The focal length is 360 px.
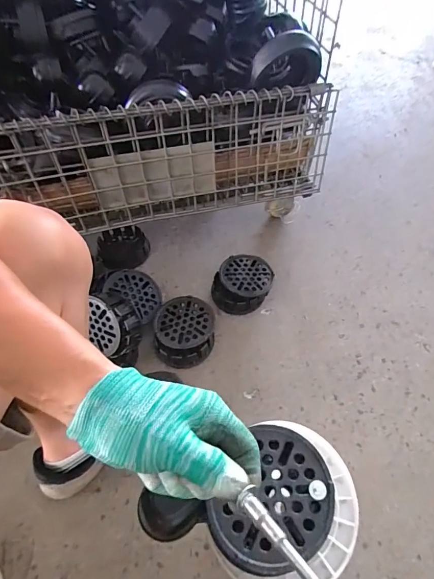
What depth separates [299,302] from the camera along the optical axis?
2.947 ft

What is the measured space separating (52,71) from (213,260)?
21.07 inches

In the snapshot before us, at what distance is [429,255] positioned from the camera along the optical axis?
3.147 ft

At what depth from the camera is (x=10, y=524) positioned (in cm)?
64.9

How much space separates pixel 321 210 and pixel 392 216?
0.697 feet

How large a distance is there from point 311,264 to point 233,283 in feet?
0.816

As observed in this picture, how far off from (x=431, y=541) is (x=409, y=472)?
107 mm

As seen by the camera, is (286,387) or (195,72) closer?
(286,387)

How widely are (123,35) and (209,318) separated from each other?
25.68 inches

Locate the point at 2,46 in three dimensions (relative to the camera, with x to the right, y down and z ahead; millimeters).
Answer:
(-439, -502, 777)

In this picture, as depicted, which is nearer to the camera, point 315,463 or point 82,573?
point 315,463

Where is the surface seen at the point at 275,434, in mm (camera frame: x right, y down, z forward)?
(70, 169, 424)

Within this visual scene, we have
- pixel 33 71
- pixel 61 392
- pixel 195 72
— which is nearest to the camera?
pixel 61 392

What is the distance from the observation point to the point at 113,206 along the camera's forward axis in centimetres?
77.5

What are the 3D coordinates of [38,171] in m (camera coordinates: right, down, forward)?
(-0.324, -0.216, 0.686)

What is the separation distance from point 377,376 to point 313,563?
438 mm

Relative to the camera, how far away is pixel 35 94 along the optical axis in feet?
2.653

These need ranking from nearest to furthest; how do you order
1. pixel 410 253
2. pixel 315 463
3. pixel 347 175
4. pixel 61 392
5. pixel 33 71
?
pixel 61 392, pixel 315 463, pixel 33 71, pixel 410 253, pixel 347 175

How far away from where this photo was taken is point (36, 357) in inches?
10.97

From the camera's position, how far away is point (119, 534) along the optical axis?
0.634 meters

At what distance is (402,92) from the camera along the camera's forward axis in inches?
56.88

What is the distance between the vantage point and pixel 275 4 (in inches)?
32.51
